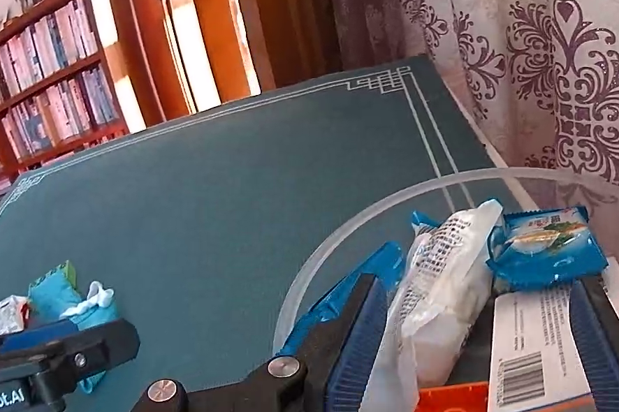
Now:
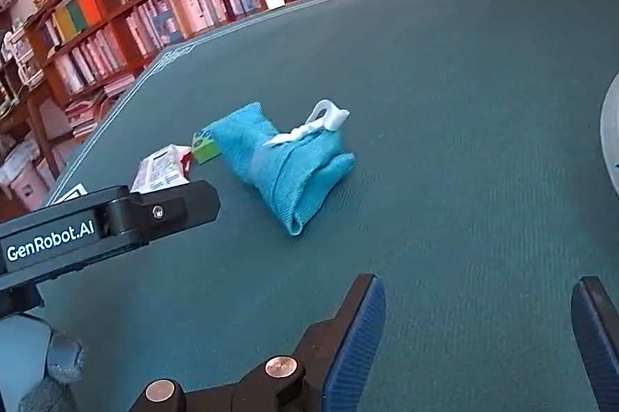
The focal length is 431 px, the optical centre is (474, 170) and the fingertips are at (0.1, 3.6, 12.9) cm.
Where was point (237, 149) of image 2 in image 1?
[50, 314]
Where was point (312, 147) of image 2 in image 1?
[92, 321]
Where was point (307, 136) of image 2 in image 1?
[88, 311]
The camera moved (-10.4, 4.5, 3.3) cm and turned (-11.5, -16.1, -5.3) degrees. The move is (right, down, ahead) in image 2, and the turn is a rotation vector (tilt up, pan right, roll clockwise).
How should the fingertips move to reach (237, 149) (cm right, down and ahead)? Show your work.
Same point in image 1: (50, 314)
Lens distortion: too large to triangulate
Estimated depth ≈ 24.4 cm
Right of the camera ≈ -15.0 cm
Down from the camera ≈ -1.3 cm
From the fingertips = (right, down, depth) - fingertips = (-15.0, -1.3, 24.4) - (0.1, 3.6, 12.9) = (-15.1, -4.9, 11.5) cm
Is that point where the fingertips would close? no
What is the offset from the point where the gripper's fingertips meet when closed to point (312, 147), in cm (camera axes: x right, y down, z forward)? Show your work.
Same point in image 1: (92, 321)
Lens distortion: too large to triangulate
Estimated depth ≈ 22.2 cm
Right of the camera ≈ -8.8 cm
Down from the camera ≈ -1.2 cm
From the fingertips = (right, down, depth) - fingertips = (-8.8, -1.2, 22.2) - (0.1, 3.6, 12.9) = (-8.9, -4.8, 9.3) cm
Is that point where the fingertips would close? no
